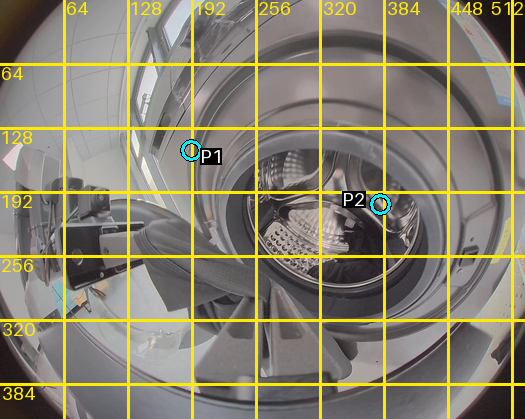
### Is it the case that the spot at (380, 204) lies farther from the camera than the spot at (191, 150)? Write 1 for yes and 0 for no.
1

